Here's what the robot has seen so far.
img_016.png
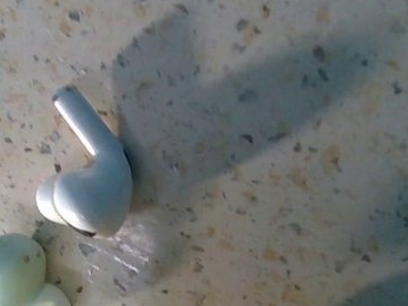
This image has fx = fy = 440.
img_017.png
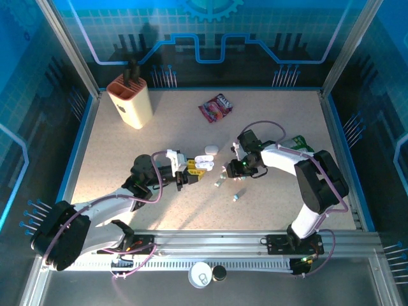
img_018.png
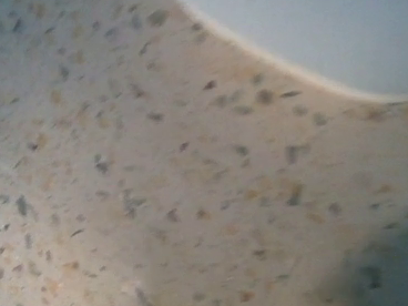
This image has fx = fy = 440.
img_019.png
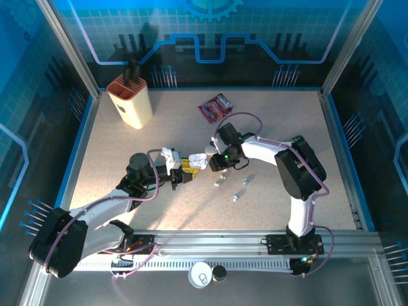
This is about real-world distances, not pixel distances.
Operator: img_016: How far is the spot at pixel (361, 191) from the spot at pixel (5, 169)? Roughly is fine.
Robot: 0.08 m
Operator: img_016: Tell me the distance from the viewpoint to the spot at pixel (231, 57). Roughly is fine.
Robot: 0.09 m
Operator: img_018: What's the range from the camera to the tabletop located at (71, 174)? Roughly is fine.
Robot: 0.10 m
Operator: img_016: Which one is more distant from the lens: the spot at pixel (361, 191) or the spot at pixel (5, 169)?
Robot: The spot at pixel (5, 169)
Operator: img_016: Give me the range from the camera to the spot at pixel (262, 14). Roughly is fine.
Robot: 0.08 m
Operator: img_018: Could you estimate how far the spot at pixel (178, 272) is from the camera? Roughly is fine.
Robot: 0.10 m
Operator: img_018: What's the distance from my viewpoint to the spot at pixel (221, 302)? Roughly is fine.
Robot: 0.10 m
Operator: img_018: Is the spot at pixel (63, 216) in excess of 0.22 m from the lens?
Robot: No
